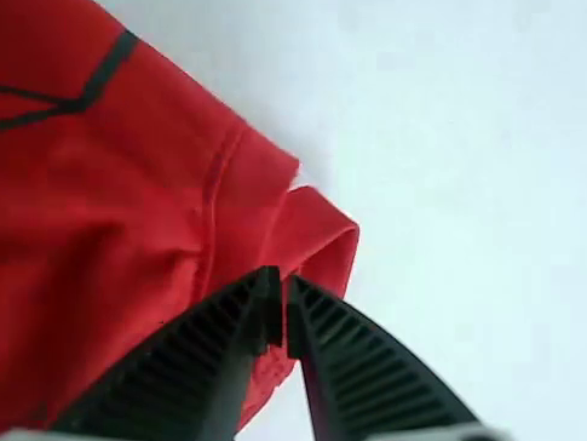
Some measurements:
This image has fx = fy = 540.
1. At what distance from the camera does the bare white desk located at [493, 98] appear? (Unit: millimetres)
about 202 millimetres
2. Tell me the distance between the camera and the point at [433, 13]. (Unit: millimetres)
about 188 millimetres
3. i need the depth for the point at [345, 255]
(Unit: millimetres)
about 172 millimetres
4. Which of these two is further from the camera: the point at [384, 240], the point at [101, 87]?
the point at [384, 240]
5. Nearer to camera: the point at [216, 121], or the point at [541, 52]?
the point at [216, 121]
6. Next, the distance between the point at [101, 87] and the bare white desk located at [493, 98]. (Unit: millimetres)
about 138 millimetres
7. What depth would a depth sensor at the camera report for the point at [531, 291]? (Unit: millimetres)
about 221 millimetres
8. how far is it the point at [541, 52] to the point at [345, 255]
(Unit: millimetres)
about 114 millimetres
